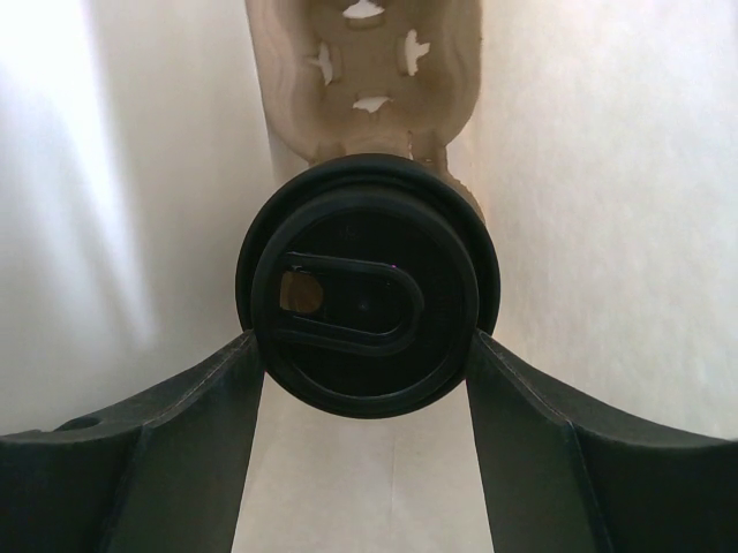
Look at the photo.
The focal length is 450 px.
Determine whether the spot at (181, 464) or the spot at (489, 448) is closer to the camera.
the spot at (181, 464)
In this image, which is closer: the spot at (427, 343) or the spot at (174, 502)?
the spot at (174, 502)
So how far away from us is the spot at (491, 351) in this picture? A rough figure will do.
5 inches
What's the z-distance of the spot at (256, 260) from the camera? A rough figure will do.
6 inches
